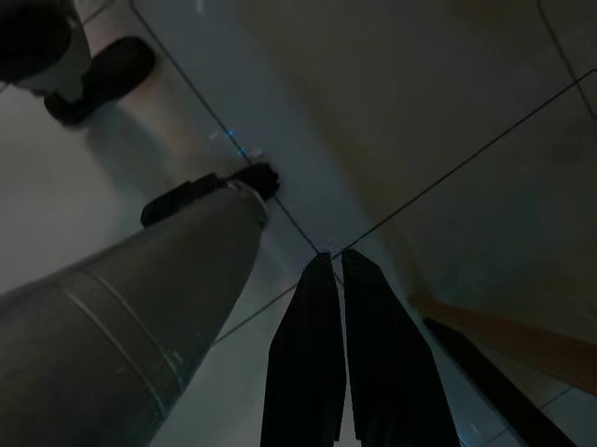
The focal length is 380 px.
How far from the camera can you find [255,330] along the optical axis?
0.711 meters

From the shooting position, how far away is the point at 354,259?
9.7cm

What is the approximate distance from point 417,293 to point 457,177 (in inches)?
9.31

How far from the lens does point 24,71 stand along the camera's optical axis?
0.355 meters

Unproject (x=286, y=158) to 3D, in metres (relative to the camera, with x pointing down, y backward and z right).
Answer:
(-0.104, -0.678, -0.022)

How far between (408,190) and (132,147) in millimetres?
500

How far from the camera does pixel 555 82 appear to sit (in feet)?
2.301

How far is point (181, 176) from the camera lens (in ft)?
2.180

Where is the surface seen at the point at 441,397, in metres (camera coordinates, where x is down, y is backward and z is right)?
(0.038, -0.077, 0.029)

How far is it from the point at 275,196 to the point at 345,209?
0.132 metres

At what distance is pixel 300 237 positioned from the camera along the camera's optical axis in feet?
2.297

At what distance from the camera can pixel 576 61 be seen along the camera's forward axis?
2.279 ft

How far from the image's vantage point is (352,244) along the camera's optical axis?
0.706 meters

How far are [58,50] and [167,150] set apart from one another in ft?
0.977

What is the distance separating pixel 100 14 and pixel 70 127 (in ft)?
0.630

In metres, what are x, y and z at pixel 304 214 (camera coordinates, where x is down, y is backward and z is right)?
(-0.003, -0.695, 0.010)

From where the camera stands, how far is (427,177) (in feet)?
2.307

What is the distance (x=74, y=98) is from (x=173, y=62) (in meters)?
0.167
